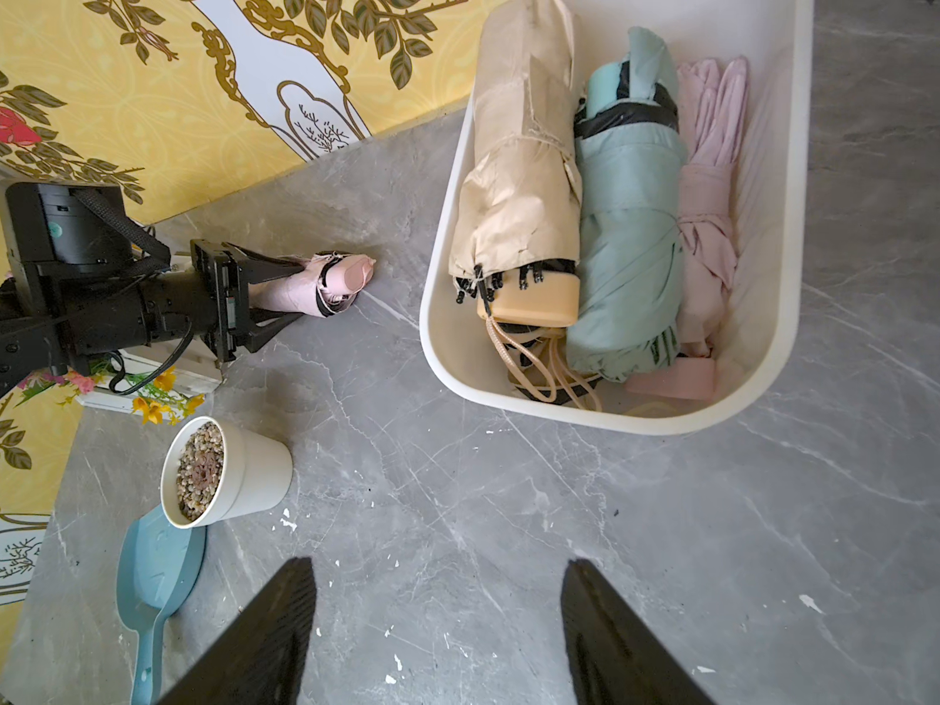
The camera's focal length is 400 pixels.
How distant is the white storage box located at (764, 30) from the gripper fingertips, in centimetres?
It measures 28.9 cm.

